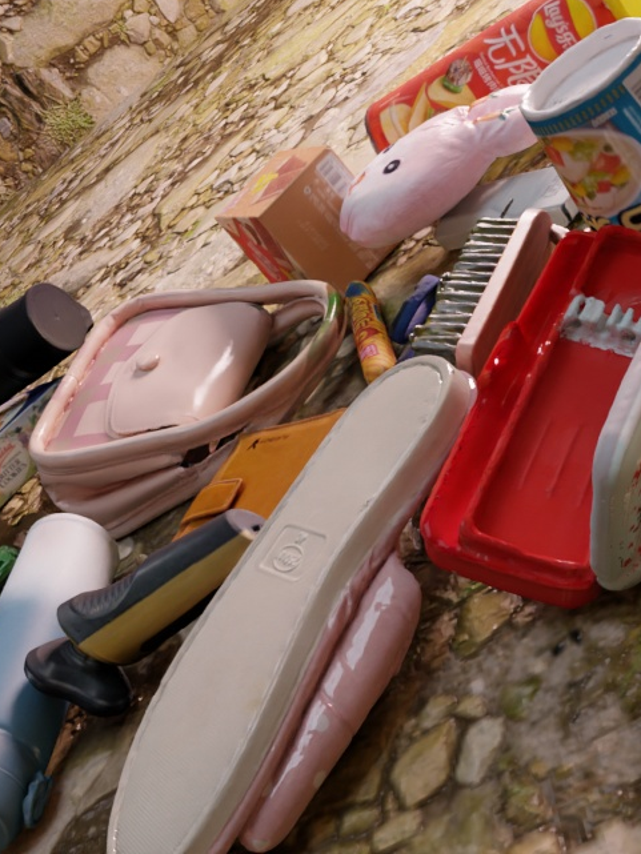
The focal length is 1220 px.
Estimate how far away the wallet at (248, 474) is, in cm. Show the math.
Edge pixels: (176, 536), (342, 410)
Actual size across the view ≈ 12.0 cm
Size in the image = √((342 - 176)² + (536 - 410)²) = 208 px
Distance from the camera = focal length · actual size / size in the image = 1220 · 12.0 / 208 = 70.4 cm
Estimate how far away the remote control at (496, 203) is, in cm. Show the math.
Edge pixels: (433, 234), (573, 203)
Actual size across the view ≈ 9.0 cm
Size in the image = √((573 - 433)² + (234 - 203)²) = 143 px
Distance from the camera = focal length · actual size / size in the image = 1220 · 9.0 / 143 = 76.8 cm
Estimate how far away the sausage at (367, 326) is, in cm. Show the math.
Edge pixels: (354, 281), (380, 375)
Actual size across the view ≈ 6.3 cm
Size in the image = √((380 - 354)² + (375 - 281)²) = 98 px
Distance from the camera = focal length · actual size / size in the image = 1220 · 6.3 / 98 = 78.4 cm
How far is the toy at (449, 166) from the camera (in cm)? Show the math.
Edge pixels: (339, 225), (530, 87)
Actual size across the view ≈ 15.5 cm
Size in the image = √((530 - 339)² + (225 - 87)²) = 236 px
Distance from the camera = focal length · actual size / size in the image = 1220 · 15.5 / 236 = 80.1 cm
